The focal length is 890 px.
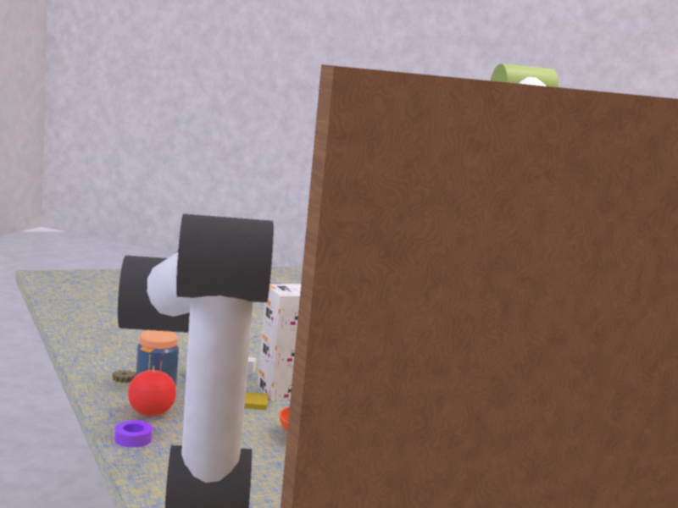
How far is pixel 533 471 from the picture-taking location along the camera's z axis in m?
0.739

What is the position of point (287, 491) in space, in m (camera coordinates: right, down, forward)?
(-0.037, 0.173, 0.651)

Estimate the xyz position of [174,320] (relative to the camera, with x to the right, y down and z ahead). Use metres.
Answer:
(-0.192, 0.078, 1.042)

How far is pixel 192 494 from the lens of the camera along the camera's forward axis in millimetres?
1012

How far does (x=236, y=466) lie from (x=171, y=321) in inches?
7.22

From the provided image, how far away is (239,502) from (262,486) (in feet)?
0.800

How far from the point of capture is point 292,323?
1548mm

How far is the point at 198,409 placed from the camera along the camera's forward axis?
3.223 ft

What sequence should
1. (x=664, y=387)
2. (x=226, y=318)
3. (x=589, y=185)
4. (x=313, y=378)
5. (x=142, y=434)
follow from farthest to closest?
1. (x=142, y=434)
2. (x=226, y=318)
3. (x=664, y=387)
4. (x=589, y=185)
5. (x=313, y=378)

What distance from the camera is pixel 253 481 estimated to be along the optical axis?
4.169 ft

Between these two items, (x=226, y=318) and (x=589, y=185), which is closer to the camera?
(x=589, y=185)

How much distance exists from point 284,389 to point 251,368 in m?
0.137

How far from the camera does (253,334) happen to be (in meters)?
1.927

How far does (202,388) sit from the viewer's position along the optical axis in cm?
97.2

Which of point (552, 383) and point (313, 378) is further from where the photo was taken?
point (552, 383)

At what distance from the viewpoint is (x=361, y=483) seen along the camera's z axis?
0.666 meters

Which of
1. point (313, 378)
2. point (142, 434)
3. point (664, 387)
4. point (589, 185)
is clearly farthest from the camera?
point (142, 434)

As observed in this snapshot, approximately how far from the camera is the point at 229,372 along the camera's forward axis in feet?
3.170

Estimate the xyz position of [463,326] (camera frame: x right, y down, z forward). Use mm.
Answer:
(93, 54, 672)

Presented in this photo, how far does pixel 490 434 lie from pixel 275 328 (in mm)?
870

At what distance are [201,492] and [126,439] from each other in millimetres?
359

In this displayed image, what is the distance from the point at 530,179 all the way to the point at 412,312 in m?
0.134

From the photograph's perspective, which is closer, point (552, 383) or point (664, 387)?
point (552, 383)
